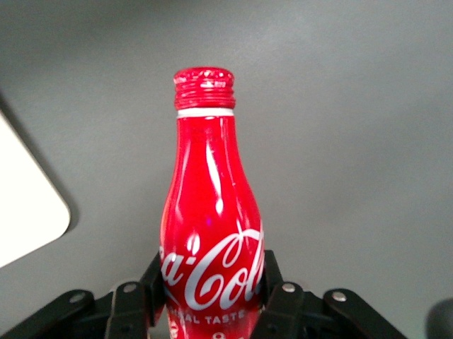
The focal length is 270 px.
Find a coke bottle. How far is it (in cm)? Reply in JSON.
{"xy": [211, 250], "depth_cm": 10.6}
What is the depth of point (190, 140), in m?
0.115
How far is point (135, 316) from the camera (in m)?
0.082
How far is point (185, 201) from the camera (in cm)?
11.2
